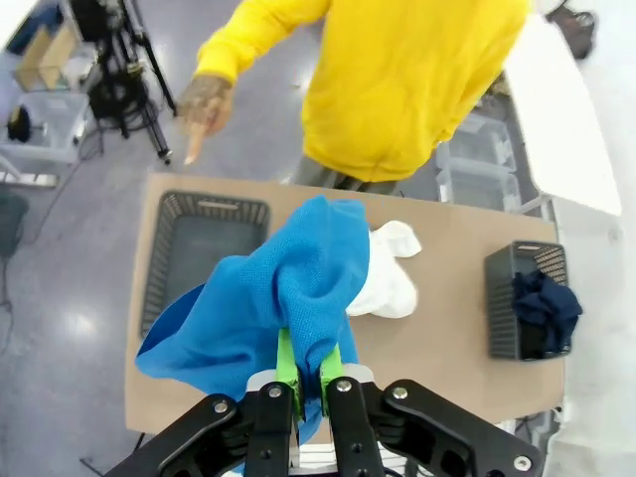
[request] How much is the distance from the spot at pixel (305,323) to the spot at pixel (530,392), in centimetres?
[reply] 101.3
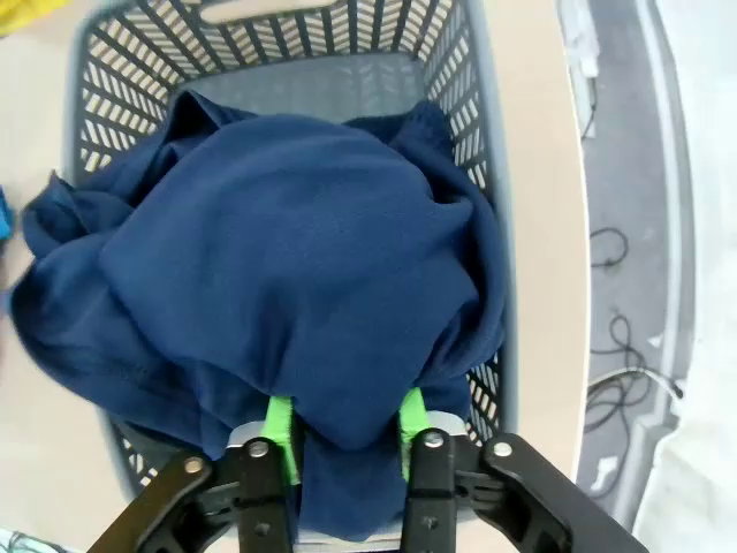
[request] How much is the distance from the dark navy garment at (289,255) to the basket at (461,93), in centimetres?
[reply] 15.0
